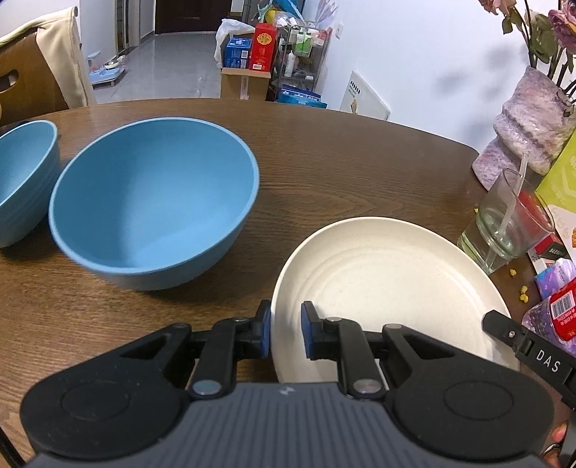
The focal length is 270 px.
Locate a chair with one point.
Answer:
(36, 65)

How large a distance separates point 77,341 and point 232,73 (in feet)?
5.36

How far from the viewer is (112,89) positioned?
1870mm

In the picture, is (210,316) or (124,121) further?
(124,121)

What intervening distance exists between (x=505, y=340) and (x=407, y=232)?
0.12 metres

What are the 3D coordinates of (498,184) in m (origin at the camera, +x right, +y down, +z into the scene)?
(0.214, -0.052, 0.215)

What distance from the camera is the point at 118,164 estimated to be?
0.20m

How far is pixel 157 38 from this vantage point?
9.986ft

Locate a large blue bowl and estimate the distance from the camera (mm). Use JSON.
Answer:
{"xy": [153, 200], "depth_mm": 222}

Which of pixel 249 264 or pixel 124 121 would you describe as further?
pixel 124 121

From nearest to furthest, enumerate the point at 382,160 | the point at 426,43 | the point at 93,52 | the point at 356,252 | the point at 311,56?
the point at 356,252, the point at 382,160, the point at 426,43, the point at 311,56, the point at 93,52

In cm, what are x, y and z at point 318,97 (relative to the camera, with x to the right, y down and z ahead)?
(20.0, -89.2, 162.7)

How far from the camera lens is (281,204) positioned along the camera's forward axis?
0.872ft

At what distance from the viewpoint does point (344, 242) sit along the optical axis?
0.20 m

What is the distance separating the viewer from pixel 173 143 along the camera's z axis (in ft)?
0.69

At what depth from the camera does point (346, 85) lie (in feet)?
4.07

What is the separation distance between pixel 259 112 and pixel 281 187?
0.532 ft

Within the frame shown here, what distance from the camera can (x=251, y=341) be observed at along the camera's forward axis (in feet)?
0.31

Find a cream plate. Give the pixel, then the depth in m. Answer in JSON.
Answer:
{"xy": [385, 285], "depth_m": 0.196}

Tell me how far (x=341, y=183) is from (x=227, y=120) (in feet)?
0.58

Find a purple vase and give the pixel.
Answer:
(535,124)

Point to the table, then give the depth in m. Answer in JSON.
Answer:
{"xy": [344, 161], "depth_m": 0.334}
